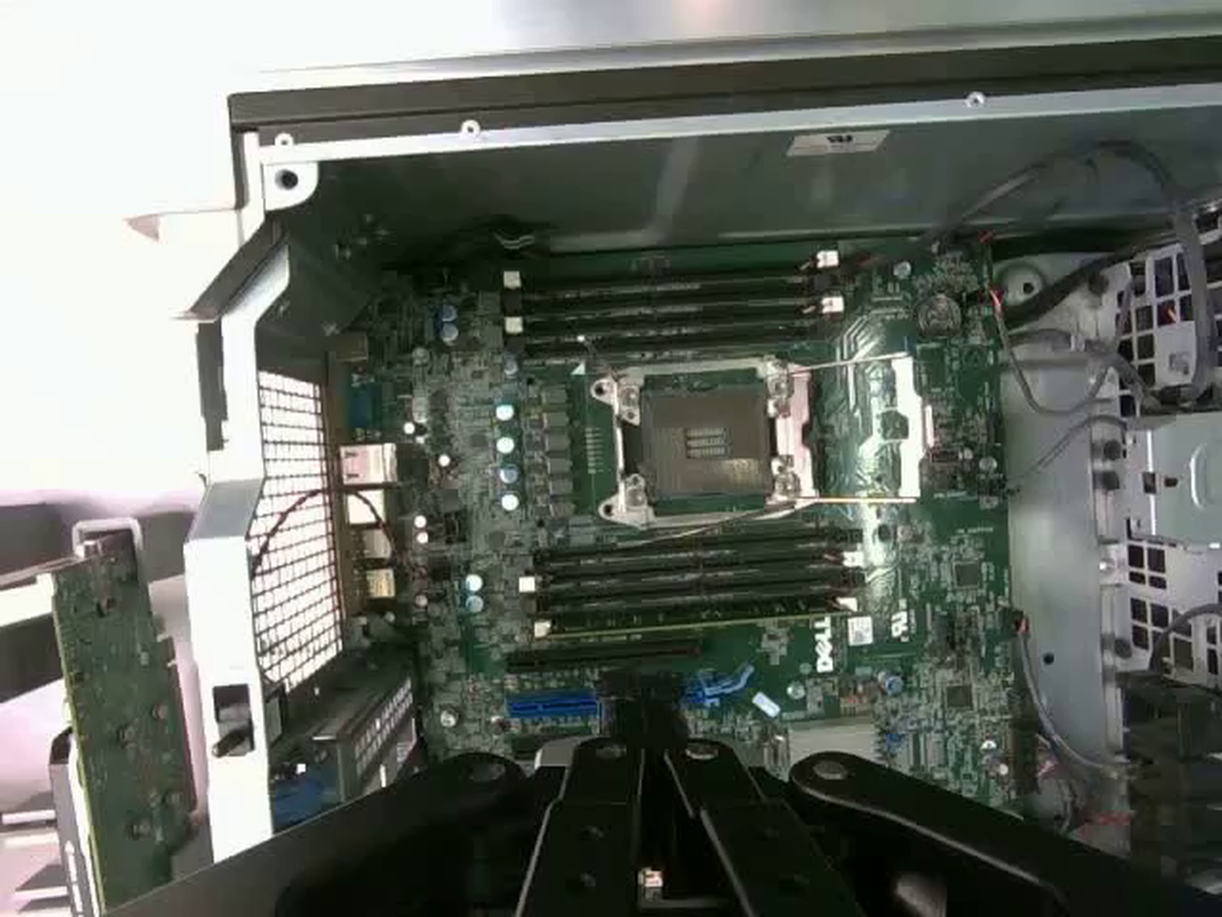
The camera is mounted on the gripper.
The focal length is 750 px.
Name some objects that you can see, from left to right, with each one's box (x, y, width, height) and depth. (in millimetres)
1. green circuit board card: [42, 533, 153, 376]; 310 mm
2. green computer motherboard: [340, 243, 693, 563]; 351 mm

